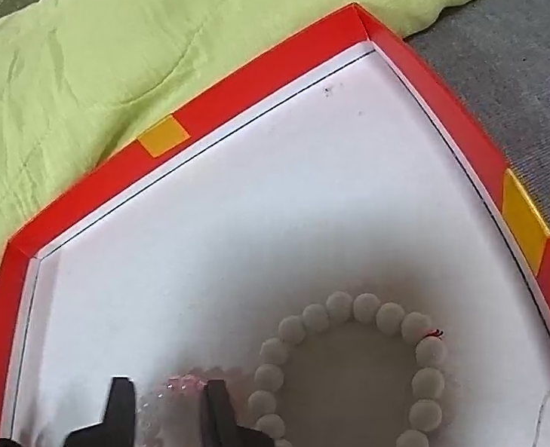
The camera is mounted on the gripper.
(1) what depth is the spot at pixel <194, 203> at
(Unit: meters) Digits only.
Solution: 0.233
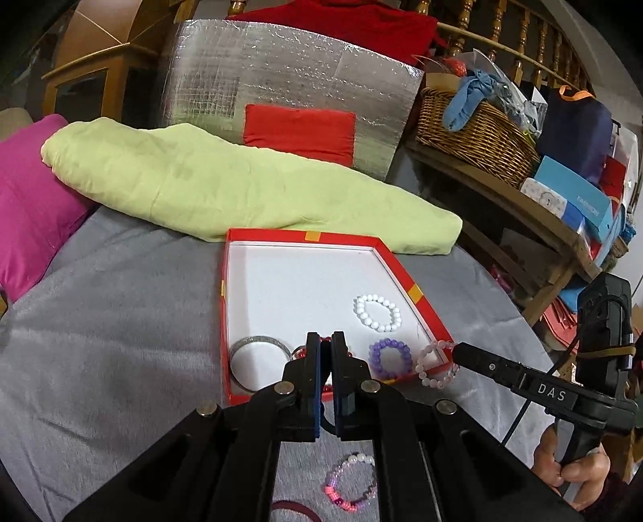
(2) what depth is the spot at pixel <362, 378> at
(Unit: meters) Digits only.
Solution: 0.085
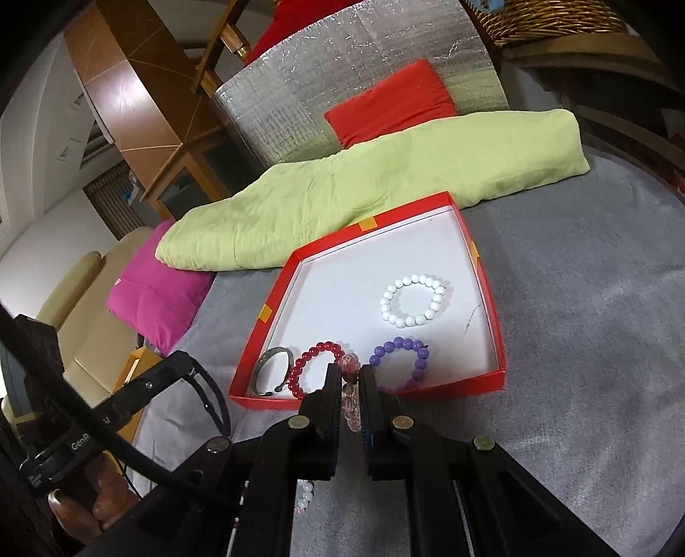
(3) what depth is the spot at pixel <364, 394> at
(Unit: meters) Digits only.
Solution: 0.098
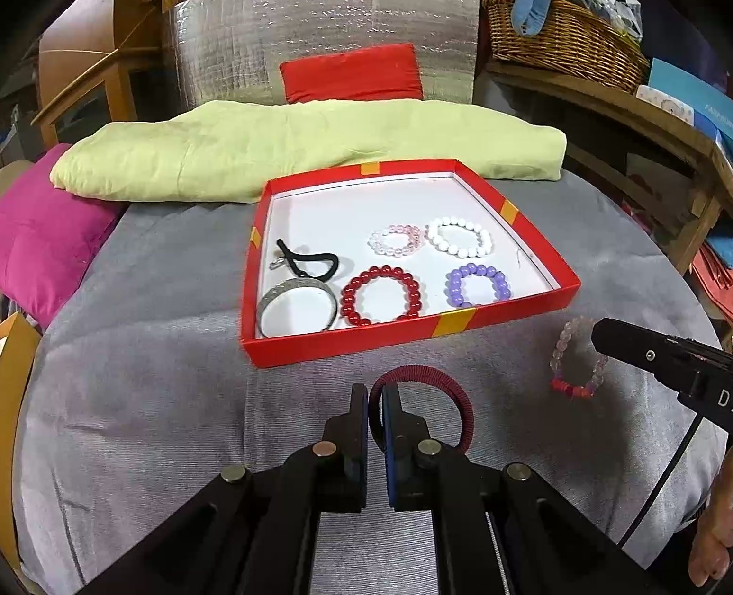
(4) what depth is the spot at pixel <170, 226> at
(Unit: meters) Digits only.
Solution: 0.340
